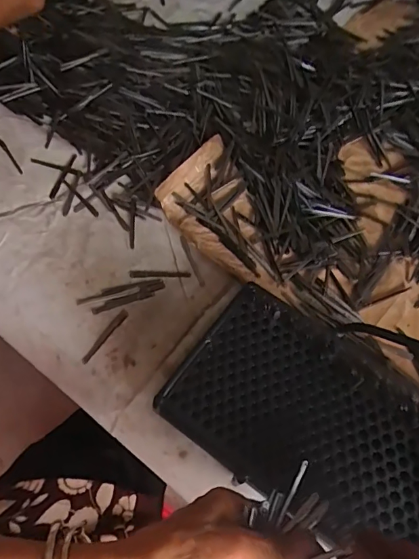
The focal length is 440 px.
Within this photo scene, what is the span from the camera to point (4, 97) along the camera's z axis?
610mm

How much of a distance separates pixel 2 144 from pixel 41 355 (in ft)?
0.997

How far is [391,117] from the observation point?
23.24 inches

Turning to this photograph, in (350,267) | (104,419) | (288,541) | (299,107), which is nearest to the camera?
(288,541)

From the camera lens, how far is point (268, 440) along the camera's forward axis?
361 mm

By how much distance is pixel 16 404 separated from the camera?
1.079m

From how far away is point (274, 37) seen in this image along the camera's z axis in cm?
64.6

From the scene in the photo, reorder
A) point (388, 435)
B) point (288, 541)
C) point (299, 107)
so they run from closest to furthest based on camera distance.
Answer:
1. point (288, 541)
2. point (388, 435)
3. point (299, 107)

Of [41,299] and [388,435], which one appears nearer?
[388,435]

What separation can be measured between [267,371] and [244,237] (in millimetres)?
179

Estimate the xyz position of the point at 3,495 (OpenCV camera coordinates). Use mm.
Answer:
(-193, 203, 417)

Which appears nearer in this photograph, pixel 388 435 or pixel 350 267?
pixel 388 435

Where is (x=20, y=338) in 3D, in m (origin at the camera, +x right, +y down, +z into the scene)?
(-0.204, 0.064, 0.477)

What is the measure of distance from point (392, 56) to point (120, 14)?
414 millimetres

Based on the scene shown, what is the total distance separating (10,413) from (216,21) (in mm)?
959

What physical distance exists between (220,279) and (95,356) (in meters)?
0.157

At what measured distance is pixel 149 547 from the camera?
26.5 centimetres

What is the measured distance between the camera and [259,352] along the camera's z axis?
15.75 inches

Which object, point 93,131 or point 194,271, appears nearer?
point 194,271

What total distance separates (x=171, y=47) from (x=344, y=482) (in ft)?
1.970

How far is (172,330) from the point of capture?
465 mm

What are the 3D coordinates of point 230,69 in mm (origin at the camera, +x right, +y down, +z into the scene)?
(29, -292, 618)

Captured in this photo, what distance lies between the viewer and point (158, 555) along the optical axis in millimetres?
260
